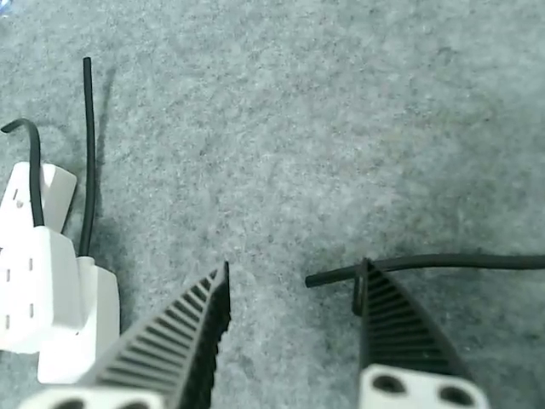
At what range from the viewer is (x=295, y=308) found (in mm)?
170

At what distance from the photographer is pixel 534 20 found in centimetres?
18.9

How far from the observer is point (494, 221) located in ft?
0.528

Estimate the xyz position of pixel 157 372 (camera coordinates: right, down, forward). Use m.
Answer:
(-0.023, 0.034, 0.079)

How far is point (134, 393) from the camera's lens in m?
0.073

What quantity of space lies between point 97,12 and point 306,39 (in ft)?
0.554

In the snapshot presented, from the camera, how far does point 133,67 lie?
0.831 ft

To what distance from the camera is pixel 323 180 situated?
0.188 meters

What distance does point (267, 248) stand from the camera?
18.4cm

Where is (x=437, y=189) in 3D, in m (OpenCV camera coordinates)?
(0.074, -0.007, 0.172)

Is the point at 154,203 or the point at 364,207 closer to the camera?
the point at 364,207

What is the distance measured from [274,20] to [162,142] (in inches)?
3.96

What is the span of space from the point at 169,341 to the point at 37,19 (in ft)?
1.066

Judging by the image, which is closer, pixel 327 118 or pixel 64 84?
pixel 327 118

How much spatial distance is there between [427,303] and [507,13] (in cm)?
15.3

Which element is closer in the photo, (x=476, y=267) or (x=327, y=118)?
(x=476, y=267)

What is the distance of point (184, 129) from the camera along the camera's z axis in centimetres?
22.3

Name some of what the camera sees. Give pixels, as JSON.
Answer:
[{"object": "black cord", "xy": [409, 262]}]
